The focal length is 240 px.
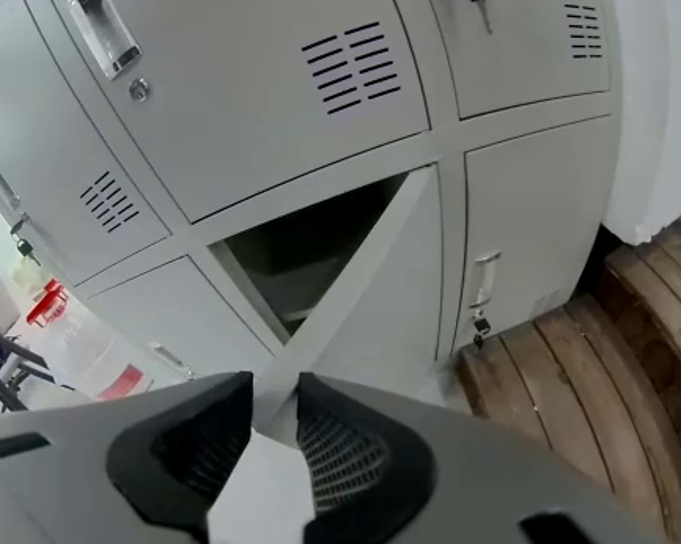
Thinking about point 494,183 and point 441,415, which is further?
point 494,183

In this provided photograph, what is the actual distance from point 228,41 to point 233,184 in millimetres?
129

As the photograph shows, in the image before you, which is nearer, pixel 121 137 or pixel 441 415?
pixel 441 415

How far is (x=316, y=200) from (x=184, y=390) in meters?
0.202

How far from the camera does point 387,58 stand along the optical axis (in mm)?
156

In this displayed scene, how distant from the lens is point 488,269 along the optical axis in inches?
13.20

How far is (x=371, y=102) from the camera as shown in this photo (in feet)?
0.587

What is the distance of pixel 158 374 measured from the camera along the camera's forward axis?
51.2cm

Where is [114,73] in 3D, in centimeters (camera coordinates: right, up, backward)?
(-18.8, 17.9, -10.4)

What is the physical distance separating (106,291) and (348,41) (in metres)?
0.462

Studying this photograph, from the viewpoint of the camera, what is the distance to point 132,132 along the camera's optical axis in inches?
5.73

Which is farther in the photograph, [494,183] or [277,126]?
[494,183]

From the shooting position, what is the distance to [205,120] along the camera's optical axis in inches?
6.28

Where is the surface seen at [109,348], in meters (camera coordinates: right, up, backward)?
(-0.567, -0.211, -0.407)

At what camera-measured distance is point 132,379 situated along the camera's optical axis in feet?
1.502

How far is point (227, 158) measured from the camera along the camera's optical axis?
18.6 centimetres

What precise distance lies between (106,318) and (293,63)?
0.507 metres
